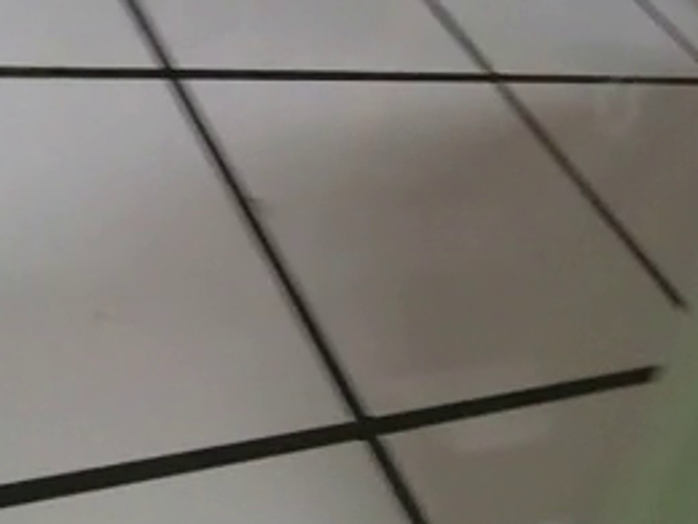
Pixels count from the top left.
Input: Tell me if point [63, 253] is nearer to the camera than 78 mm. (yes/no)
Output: No
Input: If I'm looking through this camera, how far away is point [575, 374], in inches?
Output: 8.8 in
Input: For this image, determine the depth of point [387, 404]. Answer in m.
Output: 0.197 m
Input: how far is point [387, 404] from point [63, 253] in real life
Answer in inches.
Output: 2.6 in
